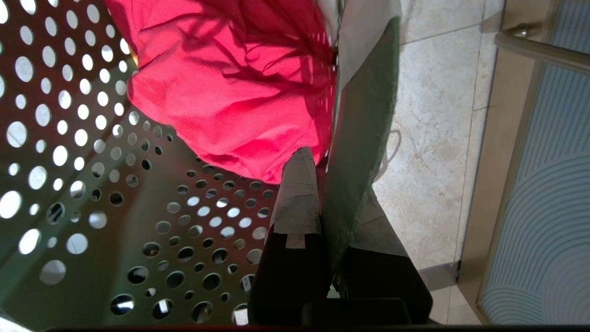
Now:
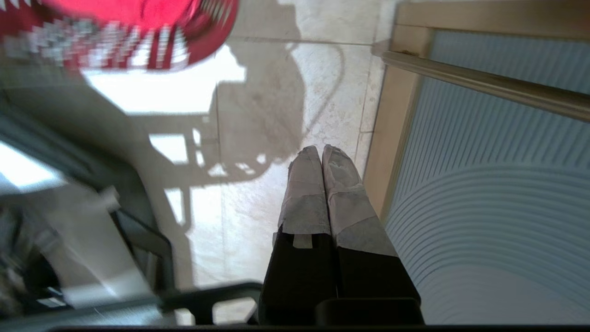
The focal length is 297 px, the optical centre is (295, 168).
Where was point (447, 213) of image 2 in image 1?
[584, 193]
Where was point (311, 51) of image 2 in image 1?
[416, 49]
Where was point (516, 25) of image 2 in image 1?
out of view
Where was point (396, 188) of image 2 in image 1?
[519, 164]
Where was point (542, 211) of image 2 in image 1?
out of view
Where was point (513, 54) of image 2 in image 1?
out of view
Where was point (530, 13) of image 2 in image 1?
out of view
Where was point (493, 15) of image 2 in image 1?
out of view
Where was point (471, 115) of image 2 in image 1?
out of view
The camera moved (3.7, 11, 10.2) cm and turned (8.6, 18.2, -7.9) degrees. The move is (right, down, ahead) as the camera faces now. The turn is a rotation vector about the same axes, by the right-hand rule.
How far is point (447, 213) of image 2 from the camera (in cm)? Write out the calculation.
Match in image 1: (584, 193)
Lens distortion: too large to triangulate
Estimated depth ~ 54.5 cm
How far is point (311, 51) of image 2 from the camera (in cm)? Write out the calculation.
Match in image 1: (416, 49)
Lens distortion: small
Corrected for the turn = (416, 49) rotated by (-8.6, -18.2, 7.9) degrees = (323, 115)
Shift in y = 115 - 51 = 64 px
Pixels from centre = 115 - 168 = -53 px
Depth = (focal length * move down - pixels from centre * move ahead) / shift = (297 * 11 - (-53) * 10.2) / 64 = (3267 - (-540.6)) / 64 = 3807.6 / 64 = 59.5 cm
